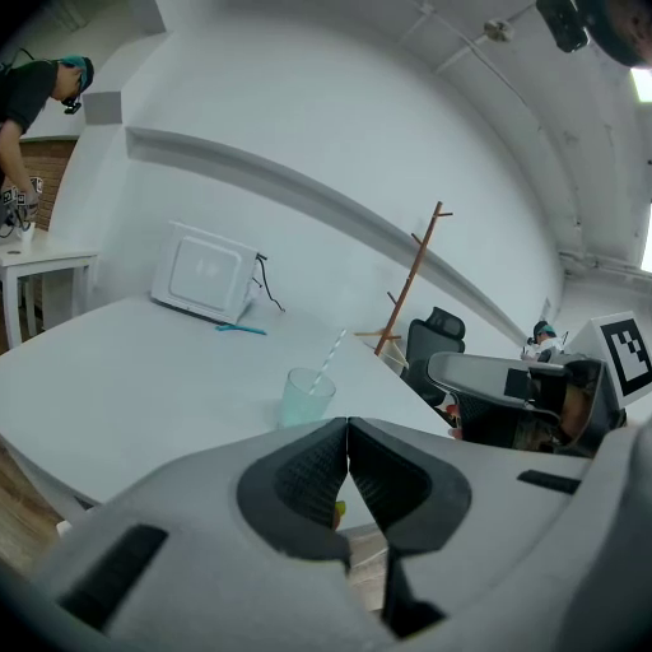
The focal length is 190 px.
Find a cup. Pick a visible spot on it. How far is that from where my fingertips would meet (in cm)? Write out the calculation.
Where the fingertips would meet: pixel (357, 412), depth ≈ 11.0 cm
Cup: pixel (301, 406), depth ≈ 25.9 cm
Forward = object depth - fingertip depth = 25.9 - 11.0 = 14.9 cm
Right of the fingertips ≈ -7.0 cm
Down from the fingertips ≈ 6.4 cm
Straight-line distance = sqrt(forward^2 + right^2 + down^2) = sqrt(14.9^2 + (-7.0)^2 + 6.4^2) = 17.7 cm
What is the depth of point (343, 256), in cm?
118.9
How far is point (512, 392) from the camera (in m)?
0.10
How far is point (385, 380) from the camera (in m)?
0.67
